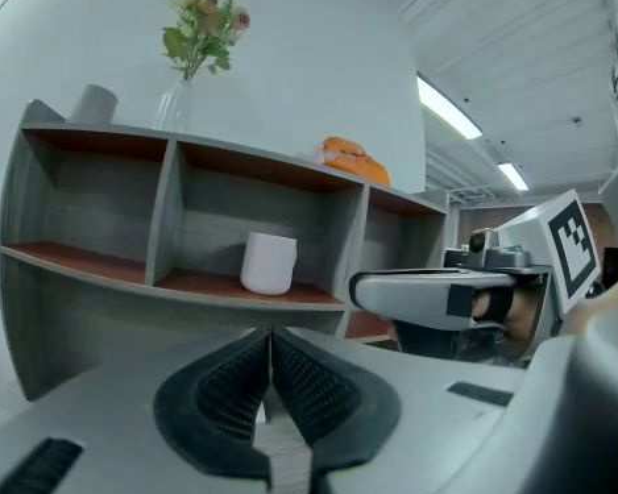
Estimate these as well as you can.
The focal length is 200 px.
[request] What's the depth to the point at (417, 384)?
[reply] Estimated at 2.2 in.
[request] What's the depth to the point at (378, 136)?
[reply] Estimated at 20.5 in.
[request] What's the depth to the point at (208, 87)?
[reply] Estimated at 12.6 in.
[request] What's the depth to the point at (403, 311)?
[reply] Estimated at 4.9 in.
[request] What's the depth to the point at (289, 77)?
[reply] Estimated at 15.4 in.
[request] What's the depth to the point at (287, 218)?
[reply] Estimated at 16.7 in.
